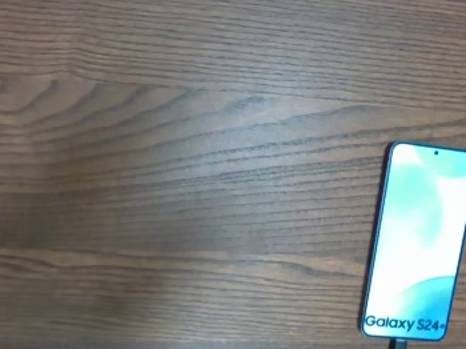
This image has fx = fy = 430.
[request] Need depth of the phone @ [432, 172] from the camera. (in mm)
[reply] ~336 millimetres
